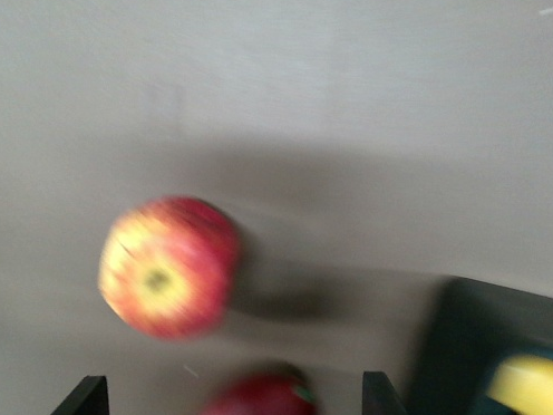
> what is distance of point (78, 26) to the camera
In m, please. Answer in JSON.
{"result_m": 0.244}
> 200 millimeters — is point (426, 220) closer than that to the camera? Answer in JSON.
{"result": false}
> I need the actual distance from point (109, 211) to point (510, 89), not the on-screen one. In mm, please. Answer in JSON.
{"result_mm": 244}
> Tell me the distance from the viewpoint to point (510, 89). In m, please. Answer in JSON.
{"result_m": 0.244}
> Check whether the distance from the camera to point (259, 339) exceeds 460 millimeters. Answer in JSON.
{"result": false}
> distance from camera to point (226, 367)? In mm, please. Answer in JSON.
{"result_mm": 287}
